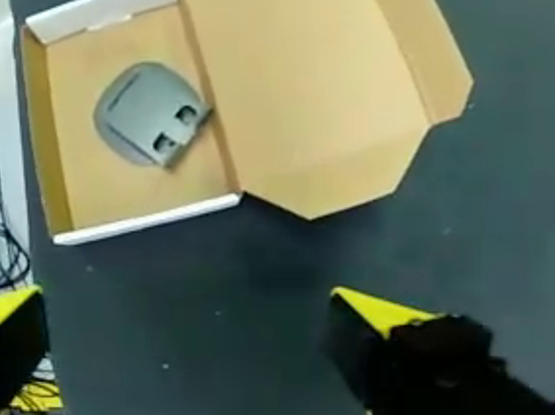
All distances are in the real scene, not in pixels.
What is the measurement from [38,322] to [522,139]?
422mm

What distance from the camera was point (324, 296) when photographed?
12.97 inches

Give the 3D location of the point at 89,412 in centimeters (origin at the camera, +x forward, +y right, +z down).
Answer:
(30.3, -15.0, 18.8)

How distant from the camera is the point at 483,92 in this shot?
0.361 meters

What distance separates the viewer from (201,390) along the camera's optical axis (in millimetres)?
314

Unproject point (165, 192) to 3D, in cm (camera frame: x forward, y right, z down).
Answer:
(32.1, -8.9, -1.1)

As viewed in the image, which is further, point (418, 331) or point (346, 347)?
point (346, 347)

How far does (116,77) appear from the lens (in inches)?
12.80

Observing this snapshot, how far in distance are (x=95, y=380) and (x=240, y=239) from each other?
0.573 ft

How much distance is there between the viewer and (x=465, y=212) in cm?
34.8

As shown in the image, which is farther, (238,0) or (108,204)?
(108,204)

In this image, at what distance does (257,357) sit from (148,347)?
8.9cm

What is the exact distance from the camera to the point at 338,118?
0.912ft

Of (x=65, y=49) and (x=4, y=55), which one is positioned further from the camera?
(x=4, y=55)

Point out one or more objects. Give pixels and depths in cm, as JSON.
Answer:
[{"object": "box", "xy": [81, 186], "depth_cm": 31.5}]

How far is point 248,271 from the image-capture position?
0.325 m

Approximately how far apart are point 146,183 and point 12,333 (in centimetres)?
24.5

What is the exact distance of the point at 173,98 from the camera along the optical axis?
1.016 ft
